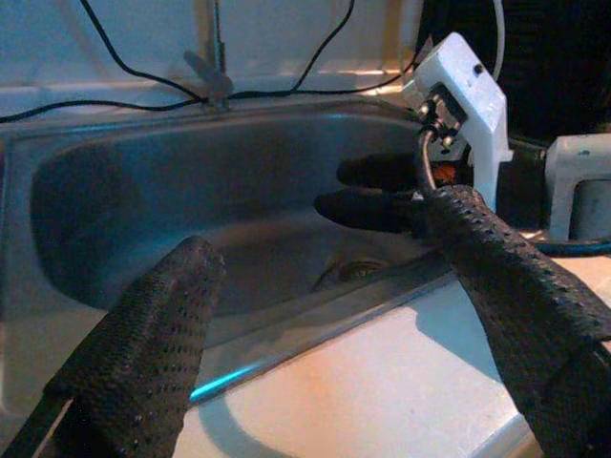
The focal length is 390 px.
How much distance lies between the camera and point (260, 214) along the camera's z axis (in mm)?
572

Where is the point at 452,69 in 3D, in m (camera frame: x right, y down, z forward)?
(0.067, -0.077, 0.178)

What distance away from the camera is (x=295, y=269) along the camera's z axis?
0.522 metres

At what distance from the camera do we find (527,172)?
0.637ft

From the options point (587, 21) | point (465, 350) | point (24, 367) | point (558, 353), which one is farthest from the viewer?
point (587, 21)

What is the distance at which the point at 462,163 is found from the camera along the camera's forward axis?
211 millimetres

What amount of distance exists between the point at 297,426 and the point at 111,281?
359 millimetres

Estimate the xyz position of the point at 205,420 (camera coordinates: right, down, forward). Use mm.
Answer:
(-41, 74, 149)

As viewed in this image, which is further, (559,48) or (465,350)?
(559,48)

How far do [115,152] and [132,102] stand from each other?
0.348 ft

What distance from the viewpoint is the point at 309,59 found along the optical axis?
626 mm

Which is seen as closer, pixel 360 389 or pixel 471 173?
pixel 360 389

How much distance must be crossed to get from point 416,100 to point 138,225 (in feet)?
1.303

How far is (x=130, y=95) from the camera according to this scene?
19.76 inches

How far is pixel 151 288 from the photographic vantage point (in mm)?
74

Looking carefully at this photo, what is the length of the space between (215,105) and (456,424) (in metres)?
0.481

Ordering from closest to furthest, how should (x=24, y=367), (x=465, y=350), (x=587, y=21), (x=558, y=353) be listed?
(x=558, y=353) < (x=24, y=367) < (x=465, y=350) < (x=587, y=21)

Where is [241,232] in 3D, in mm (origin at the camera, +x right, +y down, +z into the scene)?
(-99, 0, 554)

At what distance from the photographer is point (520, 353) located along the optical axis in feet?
0.225

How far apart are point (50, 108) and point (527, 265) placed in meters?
0.554

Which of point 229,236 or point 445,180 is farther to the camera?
point 229,236

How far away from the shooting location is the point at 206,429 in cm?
14.6

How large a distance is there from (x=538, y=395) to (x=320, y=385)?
4.52 inches
